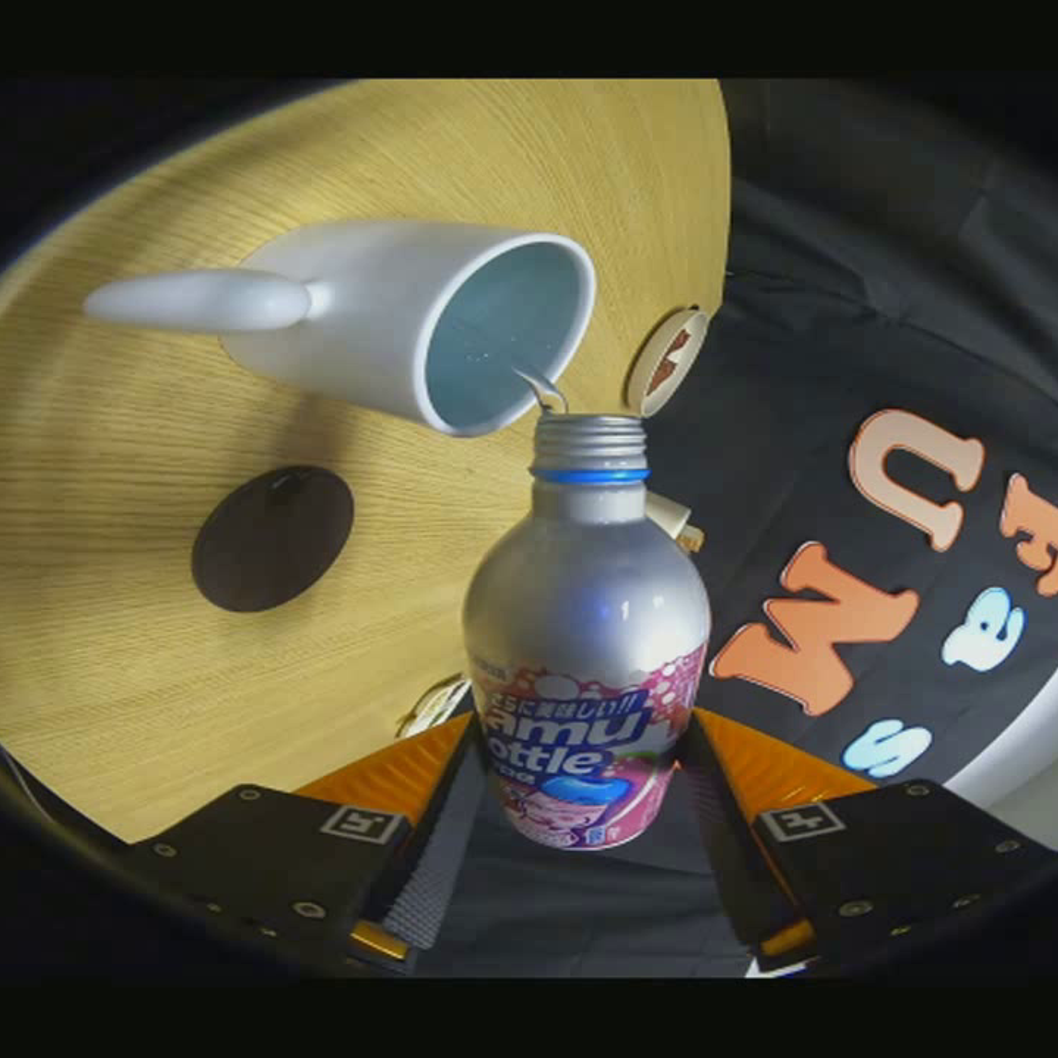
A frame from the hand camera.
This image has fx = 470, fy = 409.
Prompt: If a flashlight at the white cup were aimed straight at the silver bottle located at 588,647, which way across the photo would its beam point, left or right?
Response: right

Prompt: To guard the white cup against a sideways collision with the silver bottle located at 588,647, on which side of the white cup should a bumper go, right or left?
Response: right

